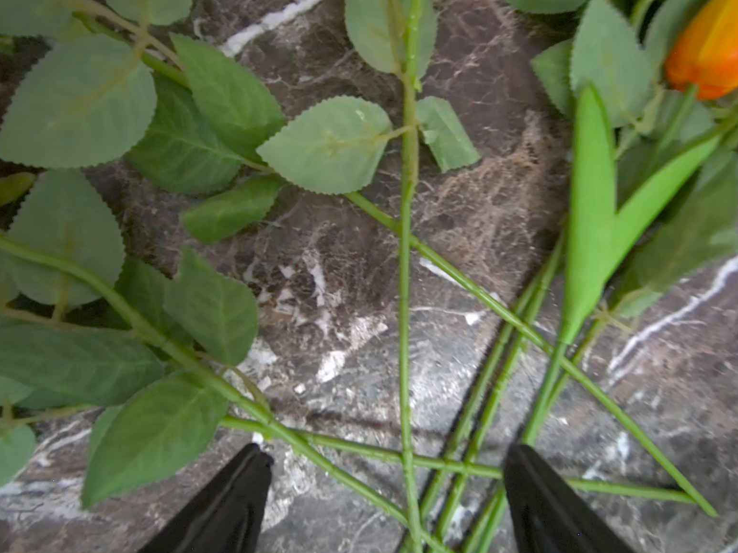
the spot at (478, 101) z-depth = 163 mm.
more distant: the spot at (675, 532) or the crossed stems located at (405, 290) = The spot at (675, 532).
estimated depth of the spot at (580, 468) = 190 mm.
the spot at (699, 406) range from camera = 196 mm.
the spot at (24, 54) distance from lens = 143 mm.
